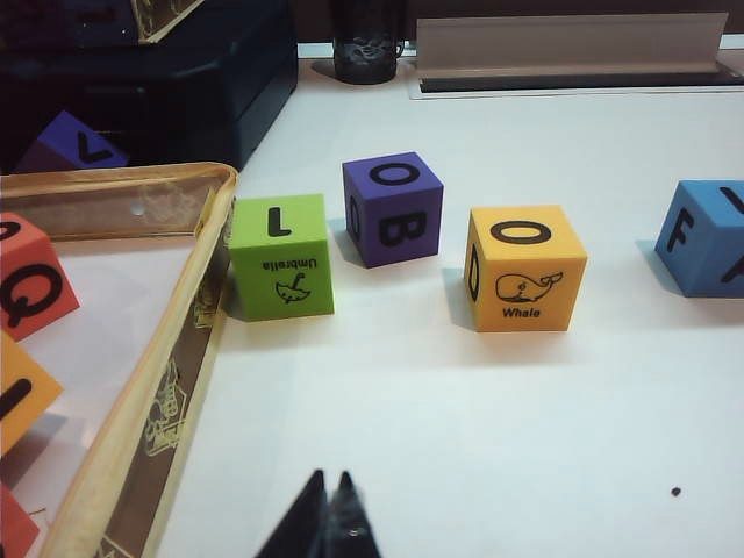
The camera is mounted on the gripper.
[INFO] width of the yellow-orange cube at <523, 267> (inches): 3
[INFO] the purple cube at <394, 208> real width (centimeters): 6
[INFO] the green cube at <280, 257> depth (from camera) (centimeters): 27
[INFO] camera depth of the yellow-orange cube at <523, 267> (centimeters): 26
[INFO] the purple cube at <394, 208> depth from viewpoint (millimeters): 317
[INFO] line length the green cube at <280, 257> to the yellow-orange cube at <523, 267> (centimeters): 12
